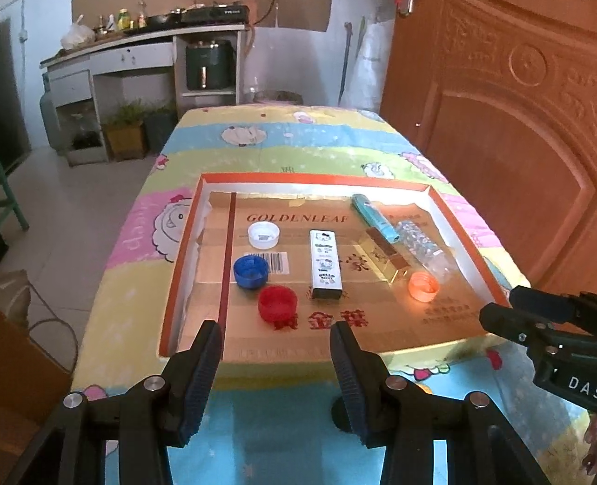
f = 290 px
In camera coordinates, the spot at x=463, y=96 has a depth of 21.0 in.
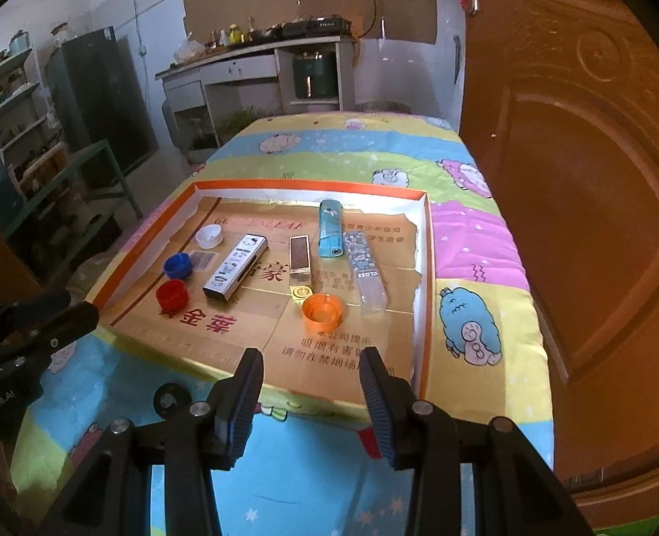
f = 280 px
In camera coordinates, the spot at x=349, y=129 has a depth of 20.6 in.
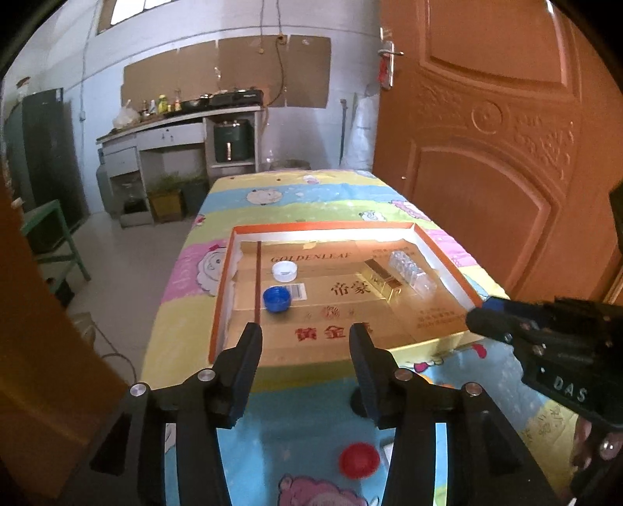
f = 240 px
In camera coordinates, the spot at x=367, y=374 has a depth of 3.3 in.
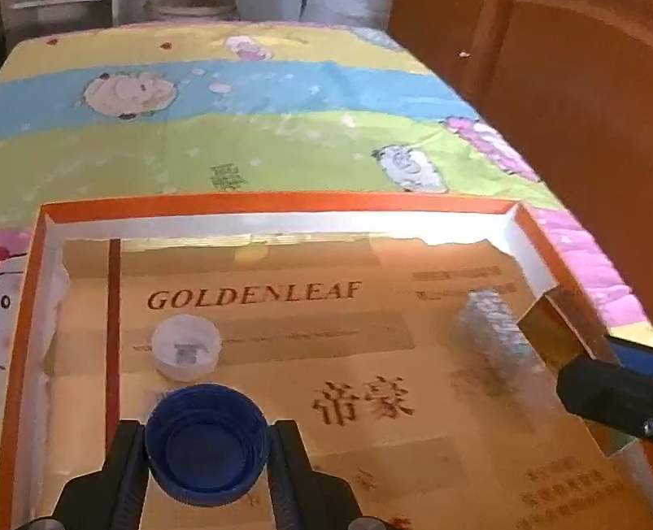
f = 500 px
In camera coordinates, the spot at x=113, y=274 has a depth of 9.8 in.
